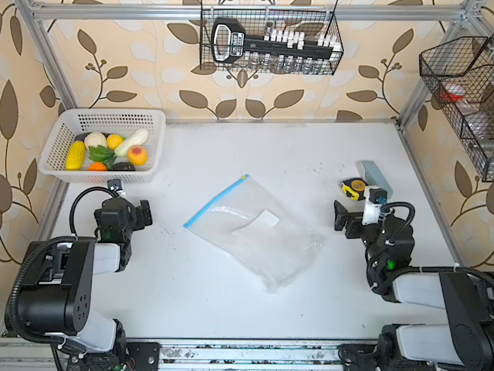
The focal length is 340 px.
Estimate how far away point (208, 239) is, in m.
0.939
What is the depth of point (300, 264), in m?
0.903
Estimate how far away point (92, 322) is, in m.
0.571
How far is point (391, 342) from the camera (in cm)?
66.8
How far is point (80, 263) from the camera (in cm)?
48.9
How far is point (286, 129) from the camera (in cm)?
119.7
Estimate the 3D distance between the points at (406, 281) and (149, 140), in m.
0.838
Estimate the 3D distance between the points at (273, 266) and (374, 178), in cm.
40.5
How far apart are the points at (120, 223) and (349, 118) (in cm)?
90.5
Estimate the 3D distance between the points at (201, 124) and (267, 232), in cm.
47.6
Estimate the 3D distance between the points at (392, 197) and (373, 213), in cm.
22.1
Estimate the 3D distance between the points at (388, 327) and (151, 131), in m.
0.859
